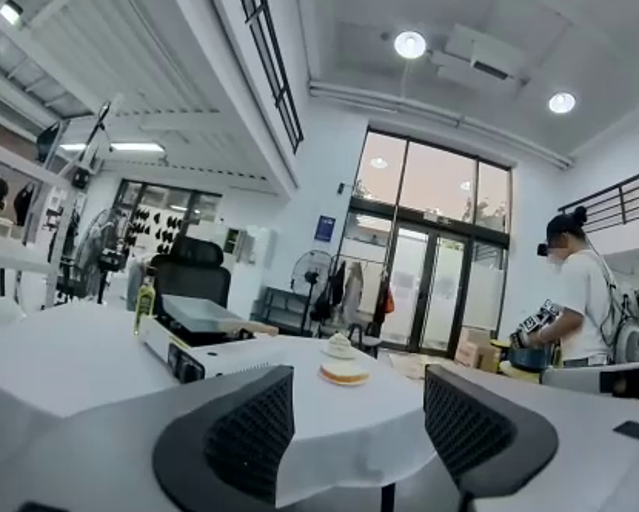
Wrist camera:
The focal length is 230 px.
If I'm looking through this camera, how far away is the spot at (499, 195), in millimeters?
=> 4133 millimeters
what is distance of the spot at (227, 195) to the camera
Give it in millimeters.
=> 4493 millimeters
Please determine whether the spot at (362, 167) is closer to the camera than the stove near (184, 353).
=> no
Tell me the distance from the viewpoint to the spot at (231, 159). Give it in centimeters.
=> 382.7 centimeters
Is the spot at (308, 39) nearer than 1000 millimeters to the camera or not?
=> no
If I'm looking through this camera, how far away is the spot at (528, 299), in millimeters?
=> 3471 millimeters
